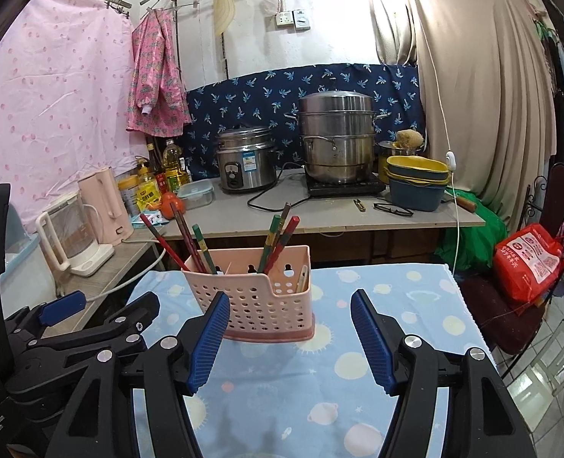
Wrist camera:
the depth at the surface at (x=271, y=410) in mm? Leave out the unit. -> 246
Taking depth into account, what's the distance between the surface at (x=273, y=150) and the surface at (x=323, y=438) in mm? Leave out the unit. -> 937
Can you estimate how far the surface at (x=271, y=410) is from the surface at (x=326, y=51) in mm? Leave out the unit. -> 1372
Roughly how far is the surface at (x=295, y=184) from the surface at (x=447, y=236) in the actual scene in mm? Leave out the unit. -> 649
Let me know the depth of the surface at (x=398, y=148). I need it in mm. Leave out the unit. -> 824
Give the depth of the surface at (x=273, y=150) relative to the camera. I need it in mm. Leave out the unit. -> 932
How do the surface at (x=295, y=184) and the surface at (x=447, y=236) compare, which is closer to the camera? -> surface at (x=447, y=236)
